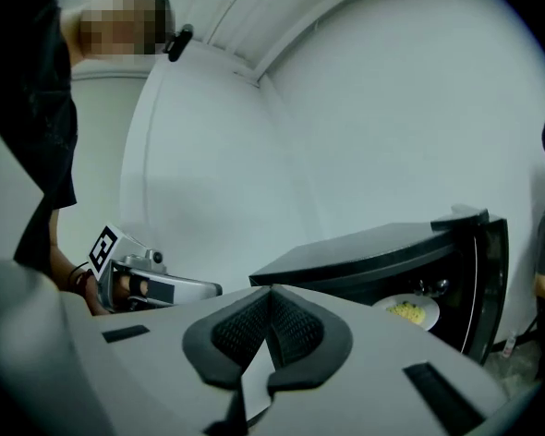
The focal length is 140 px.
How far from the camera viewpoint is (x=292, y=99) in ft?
3.103

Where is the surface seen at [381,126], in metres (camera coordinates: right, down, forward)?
(0.594, -0.508, 0.565)

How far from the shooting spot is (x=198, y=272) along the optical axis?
1.666 feet

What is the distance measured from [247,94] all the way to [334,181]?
1125mm

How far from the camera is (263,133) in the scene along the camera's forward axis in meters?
1.011

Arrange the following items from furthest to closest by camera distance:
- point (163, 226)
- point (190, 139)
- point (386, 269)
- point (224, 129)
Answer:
point (224, 129) → point (190, 139) → point (163, 226) → point (386, 269)

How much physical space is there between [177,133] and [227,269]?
2.377ft

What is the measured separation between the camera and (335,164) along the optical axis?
793 millimetres

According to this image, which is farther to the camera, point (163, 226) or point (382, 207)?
point (382, 207)

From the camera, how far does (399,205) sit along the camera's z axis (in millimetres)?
565

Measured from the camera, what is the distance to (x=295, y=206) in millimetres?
1013

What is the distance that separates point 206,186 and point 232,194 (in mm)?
137

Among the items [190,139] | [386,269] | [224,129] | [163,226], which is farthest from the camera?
[224,129]

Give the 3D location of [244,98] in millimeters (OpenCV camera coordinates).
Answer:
(-251, -1044, 990)

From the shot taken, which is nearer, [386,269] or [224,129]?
[386,269]

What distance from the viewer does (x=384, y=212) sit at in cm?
62.4

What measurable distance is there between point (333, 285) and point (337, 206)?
0.721 m

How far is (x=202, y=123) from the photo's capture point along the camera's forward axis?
685mm

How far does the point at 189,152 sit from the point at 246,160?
13.20 inches

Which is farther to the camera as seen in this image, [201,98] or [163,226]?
[201,98]

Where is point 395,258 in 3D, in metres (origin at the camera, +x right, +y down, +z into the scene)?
(0.169, 0.055, 0.150)

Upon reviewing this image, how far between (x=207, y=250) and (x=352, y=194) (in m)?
0.815

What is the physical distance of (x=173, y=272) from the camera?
447 mm
